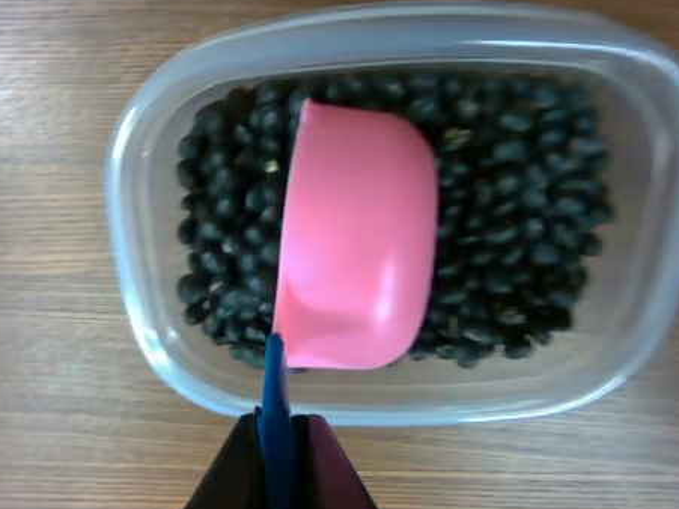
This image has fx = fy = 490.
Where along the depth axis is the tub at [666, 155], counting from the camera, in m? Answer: 0.14 m.
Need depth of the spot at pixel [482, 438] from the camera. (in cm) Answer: 26 cm.
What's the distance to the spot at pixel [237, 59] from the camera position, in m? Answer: 0.12 m.
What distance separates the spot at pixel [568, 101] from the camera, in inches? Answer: 6 in.
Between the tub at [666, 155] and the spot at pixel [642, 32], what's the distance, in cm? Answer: 8 cm.
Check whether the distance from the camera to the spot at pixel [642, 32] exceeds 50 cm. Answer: No.
